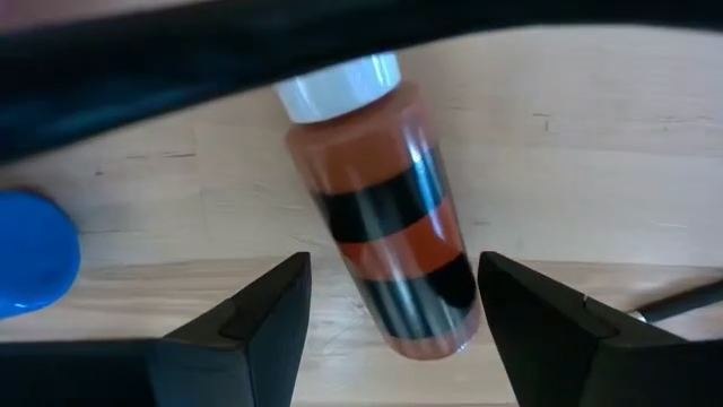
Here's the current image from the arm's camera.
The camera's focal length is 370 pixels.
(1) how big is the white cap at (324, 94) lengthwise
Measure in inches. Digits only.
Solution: 1.1
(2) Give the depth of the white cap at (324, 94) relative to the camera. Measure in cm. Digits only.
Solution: 7.9
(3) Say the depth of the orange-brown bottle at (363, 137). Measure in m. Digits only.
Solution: 0.078
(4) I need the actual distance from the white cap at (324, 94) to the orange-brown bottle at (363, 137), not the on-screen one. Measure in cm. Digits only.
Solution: 1.3
